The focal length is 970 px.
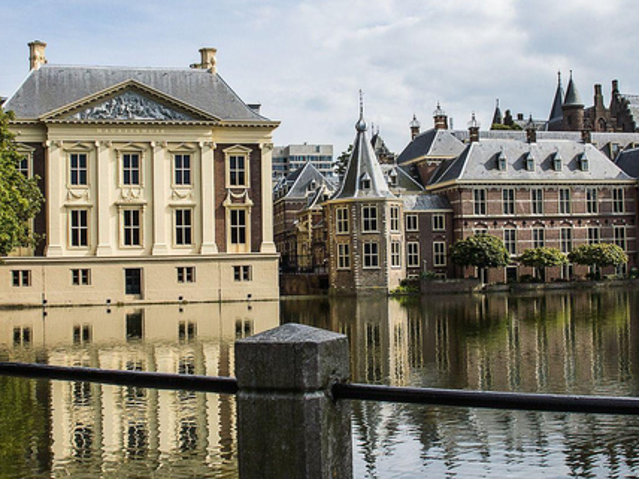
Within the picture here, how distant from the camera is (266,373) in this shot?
379 cm

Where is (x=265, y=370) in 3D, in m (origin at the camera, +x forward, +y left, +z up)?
(3.79, 0.21, -0.50)

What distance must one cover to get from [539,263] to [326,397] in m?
71.2

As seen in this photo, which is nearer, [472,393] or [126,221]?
[472,393]

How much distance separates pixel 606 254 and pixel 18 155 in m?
45.1

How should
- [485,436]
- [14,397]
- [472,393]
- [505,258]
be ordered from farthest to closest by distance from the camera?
[505,258] → [14,397] → [485,436] → [472,393]

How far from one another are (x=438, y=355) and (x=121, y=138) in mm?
37092

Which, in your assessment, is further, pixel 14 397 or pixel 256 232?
pixel 256 232

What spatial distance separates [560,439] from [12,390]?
11.0m

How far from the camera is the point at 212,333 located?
3475 cm

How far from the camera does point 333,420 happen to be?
3862 millimetres

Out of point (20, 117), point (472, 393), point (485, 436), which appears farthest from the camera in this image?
point (20, 117)

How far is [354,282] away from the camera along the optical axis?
232 feet

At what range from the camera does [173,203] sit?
5950 cm

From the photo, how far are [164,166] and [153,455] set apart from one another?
46708 mm

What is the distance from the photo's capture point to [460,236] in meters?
77.0

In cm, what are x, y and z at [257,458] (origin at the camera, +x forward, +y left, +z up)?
(389, 24, -86)

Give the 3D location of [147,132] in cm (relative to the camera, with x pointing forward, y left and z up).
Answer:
(5873, 1036, 648)

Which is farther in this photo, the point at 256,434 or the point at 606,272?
the point at 606,272

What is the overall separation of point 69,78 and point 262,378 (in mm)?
59044

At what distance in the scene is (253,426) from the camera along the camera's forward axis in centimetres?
388

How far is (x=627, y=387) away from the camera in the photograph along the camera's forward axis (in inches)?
741

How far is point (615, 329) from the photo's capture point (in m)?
33.3
